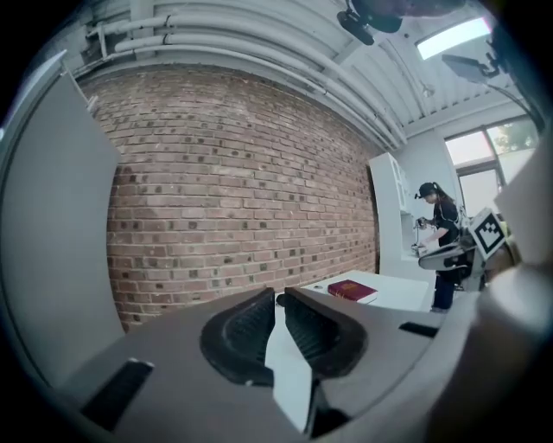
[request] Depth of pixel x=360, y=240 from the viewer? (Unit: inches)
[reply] Pixel x=360, y=240 sits about 44.7 inches away.
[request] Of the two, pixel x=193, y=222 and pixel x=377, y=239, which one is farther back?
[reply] It's pixel x=377, y=239.
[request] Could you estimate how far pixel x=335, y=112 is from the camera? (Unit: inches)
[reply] About 49.2 inches from the camera.
